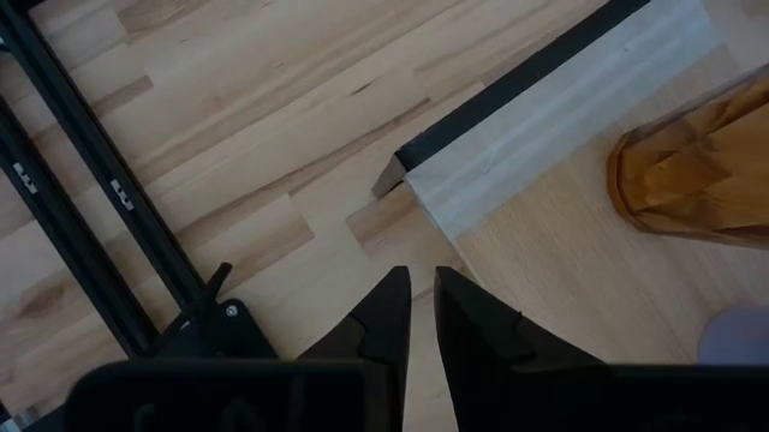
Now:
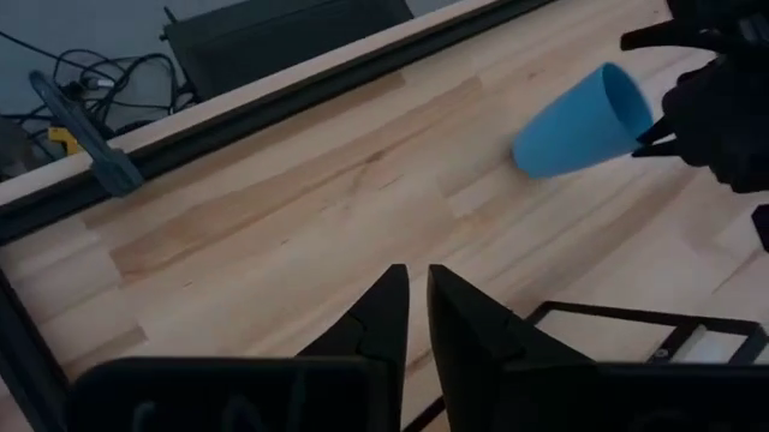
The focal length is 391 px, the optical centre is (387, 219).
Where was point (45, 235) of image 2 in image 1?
out of view
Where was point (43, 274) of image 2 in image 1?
[67, 30]
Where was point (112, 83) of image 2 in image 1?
out of view
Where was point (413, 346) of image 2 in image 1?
[396, 104]
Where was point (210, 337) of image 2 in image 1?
[206, 87]
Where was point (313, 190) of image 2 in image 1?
out of view
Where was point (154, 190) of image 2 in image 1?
out of view
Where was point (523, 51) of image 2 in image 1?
out of view
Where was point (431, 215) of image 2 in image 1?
out of view
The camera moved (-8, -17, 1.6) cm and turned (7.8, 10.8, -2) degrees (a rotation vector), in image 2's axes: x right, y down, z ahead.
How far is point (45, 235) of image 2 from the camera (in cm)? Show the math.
Same point in image 1: out of view, so can't triangulate
Depth by eye ≈ 28.1 cm
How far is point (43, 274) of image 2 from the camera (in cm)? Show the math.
Same point in image 1: (67, 30)
Lens distortion: small
Corrected for the turn = (67, 30) rotated by (-7.8, -10.8, 2) degrees = (-45, 49)
Parallax in y = 49 - 274 = -225 px
Pixels from centre = 49 - 219 = -170 px
Depth = (focal length * move down - pixels from centre * move ahead) / parallax = (391 * (-17) - (-170) * 1.6) / (-225) = (-6647 - (-272)) / (-225) = -6375 / (-225) = 28.3 cm
